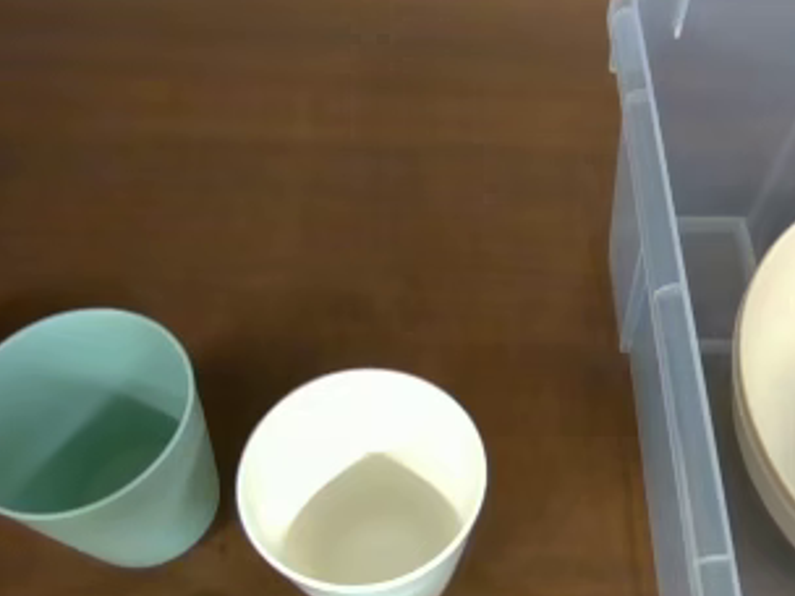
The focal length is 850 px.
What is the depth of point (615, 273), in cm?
41.1
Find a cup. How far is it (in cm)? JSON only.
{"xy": [82, 450], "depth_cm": 33.6}
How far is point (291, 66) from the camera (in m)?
0.486
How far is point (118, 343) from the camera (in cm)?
30.3
